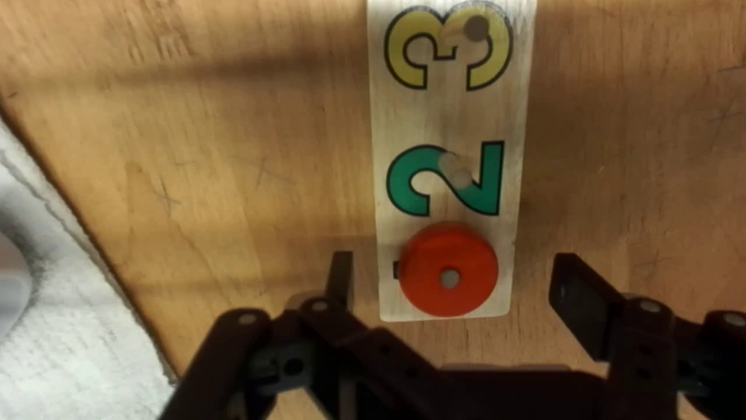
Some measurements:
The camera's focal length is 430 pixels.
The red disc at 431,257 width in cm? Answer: 3.7
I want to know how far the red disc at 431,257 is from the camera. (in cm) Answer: 15.9
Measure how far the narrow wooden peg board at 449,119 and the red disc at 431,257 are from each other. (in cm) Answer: 5.1
